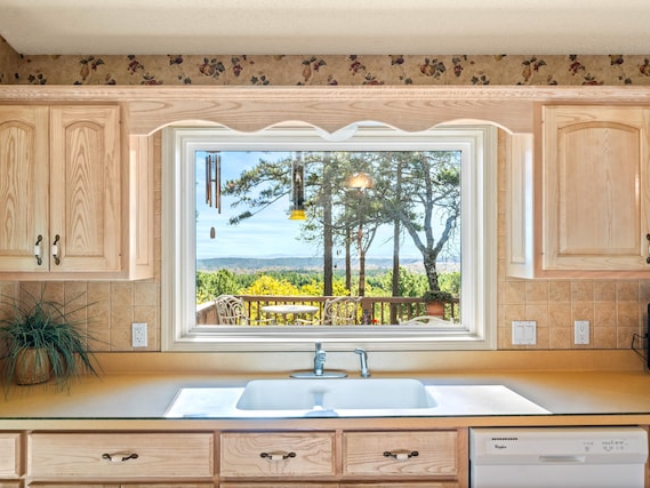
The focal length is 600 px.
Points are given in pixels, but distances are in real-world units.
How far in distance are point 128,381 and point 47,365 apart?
32 cm

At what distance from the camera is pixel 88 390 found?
7.74 ft

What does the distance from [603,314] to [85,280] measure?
225cm

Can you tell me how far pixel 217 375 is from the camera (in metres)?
2.61

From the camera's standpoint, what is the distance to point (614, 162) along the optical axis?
234 centimetres

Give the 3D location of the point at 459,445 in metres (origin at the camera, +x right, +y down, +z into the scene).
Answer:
(0.46, 0.68, 2.03)

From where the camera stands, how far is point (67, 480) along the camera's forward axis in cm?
201

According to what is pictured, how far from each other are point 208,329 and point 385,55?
58.8 inches

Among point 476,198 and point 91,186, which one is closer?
point 91,186

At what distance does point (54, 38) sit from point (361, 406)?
79.9 inches

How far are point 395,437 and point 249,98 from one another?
1.37 meters

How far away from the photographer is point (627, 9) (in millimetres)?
2365

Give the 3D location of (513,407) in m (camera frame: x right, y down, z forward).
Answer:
(0.66, 0.57, 2.09)

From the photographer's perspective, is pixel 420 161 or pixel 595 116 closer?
pixel 595 116

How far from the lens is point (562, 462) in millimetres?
1998

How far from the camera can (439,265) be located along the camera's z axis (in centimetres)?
289

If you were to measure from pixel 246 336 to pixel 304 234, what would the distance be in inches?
21.9

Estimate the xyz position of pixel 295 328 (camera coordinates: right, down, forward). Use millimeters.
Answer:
(-142, 404, 2868)

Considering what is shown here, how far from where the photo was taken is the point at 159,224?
267cm

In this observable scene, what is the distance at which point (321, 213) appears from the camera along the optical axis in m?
2.89
